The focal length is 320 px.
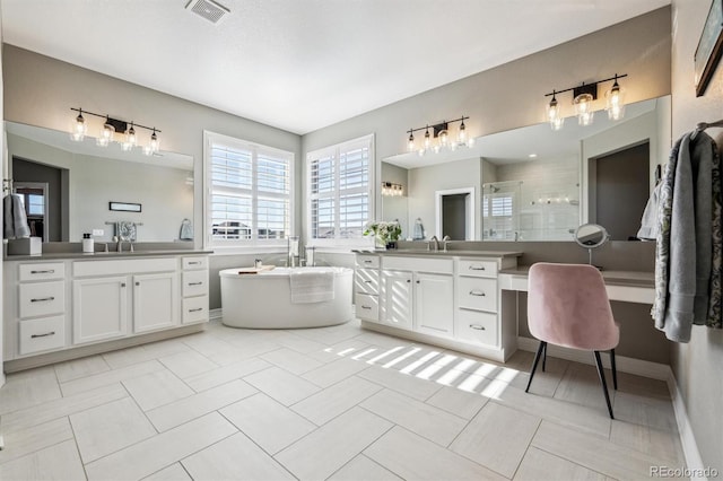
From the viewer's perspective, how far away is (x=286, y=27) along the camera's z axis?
2.54 m

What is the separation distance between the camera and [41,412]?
1.93 metres

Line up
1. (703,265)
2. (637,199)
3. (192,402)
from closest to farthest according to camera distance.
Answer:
(703,265), (192,402), (637,199)

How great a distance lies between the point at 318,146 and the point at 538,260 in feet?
11.4

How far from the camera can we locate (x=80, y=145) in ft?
10.3

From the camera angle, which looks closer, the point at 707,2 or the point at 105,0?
the point at 707,2

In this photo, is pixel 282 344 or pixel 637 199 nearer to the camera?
pixel 637 199

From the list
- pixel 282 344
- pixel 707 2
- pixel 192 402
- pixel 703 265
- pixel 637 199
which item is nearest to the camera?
pixel 703 265

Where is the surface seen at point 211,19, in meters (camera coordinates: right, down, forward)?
(-1.16, -1.71, 2.45)

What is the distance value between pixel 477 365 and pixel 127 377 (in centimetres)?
277

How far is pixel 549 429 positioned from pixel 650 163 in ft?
6.78

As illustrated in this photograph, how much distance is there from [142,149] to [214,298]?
1966 mm

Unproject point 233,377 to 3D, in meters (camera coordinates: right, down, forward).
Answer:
(-0.97, 1.04, 2.40)

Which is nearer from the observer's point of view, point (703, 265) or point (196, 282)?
point (703, 265)

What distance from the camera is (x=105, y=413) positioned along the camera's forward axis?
1.92 meters

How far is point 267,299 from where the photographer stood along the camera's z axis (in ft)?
11.9

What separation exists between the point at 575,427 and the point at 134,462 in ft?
7.54

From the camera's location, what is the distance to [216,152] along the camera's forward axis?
13.7 ft

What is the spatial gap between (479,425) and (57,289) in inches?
134

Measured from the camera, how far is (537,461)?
1508 millimetres

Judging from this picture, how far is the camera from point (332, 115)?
437 cm

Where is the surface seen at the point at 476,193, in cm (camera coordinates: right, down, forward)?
(117, -48, 322)

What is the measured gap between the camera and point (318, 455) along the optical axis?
1549 mm
